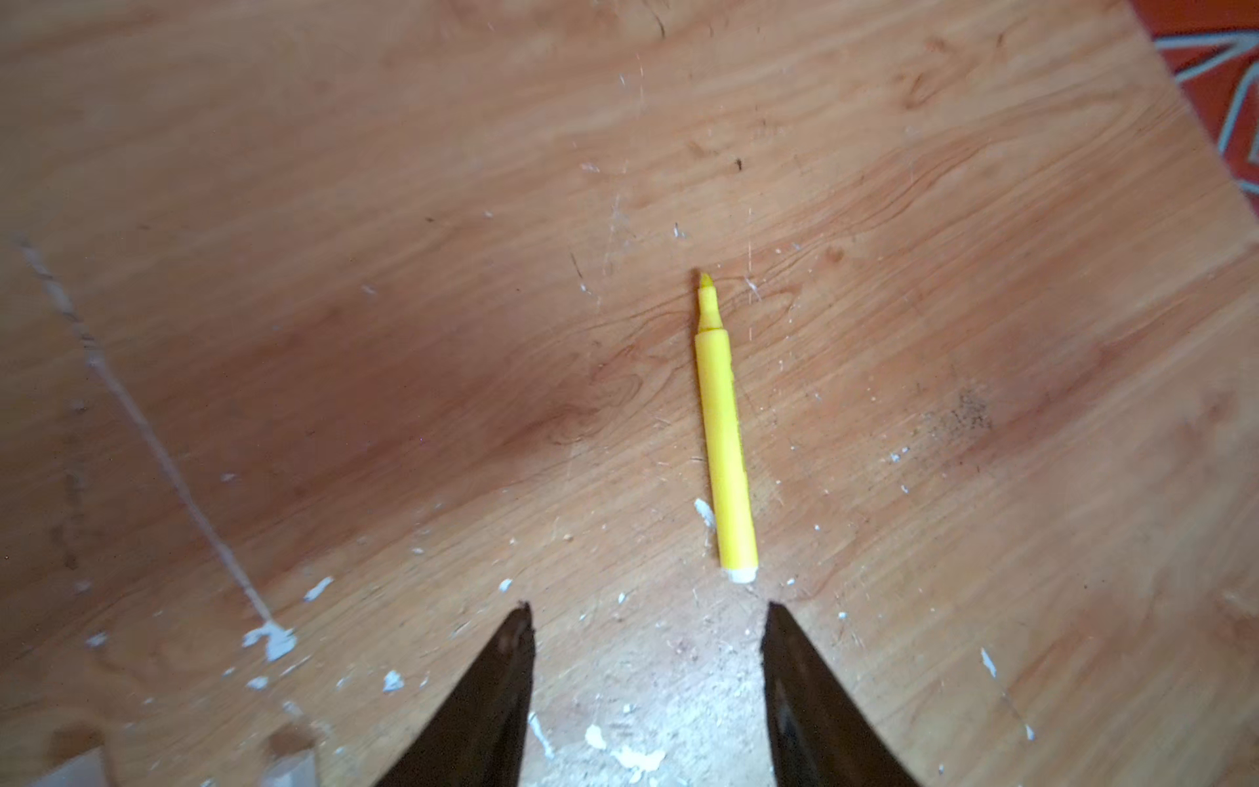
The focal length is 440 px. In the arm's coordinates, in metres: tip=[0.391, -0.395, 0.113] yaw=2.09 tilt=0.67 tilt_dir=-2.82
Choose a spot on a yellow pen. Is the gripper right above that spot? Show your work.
Yellow pen: at (728, 473)
Spot straight below the gripper: (602, 552)
Offset right in the image ≈ 0.051 m
Offset up in the image ≈ 0.029 m
Image right, in the arm's axes = (cos(yaw), sin(yaw)) = (cos(2.09), sin(2.09)) = (-0.496, 0.868)
Image up, in the arm's axes = (-sin(yaw), cos(yaw)) = (-0.868, -0.496)
Move = offset right × image right + offset up × image up = 0.051 × (-0.496, 0.868) + 0.029 × (-0.868, -0.496) = (-0.050, 0.030) m
Target = tip + move = (0.391, -0.395) + (-0.050, 0.030) = (0.341, -0.365) m
Distance to move = √((-0.050)² + 0.030²) = 0.058 m
Lined up (within 0.02 m)? 0.058 ≥ 0.02, so no
